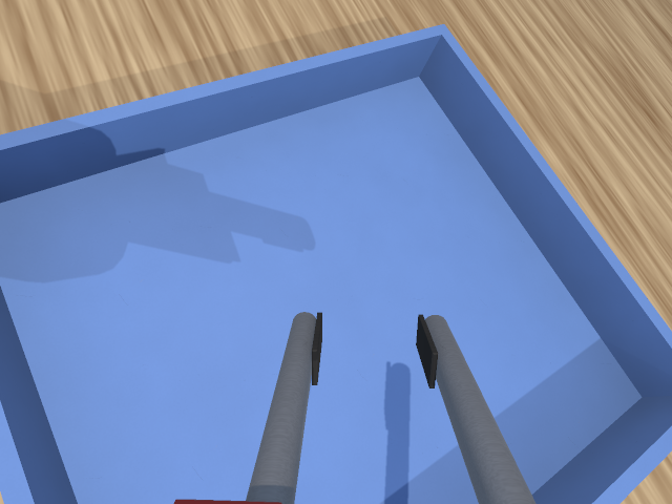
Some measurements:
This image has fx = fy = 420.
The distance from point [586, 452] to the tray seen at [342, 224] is 168 millimetres.
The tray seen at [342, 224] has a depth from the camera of 229 millimetres.
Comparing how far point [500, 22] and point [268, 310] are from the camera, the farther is point [500, 22].
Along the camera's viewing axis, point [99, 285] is 190 millimetres out.
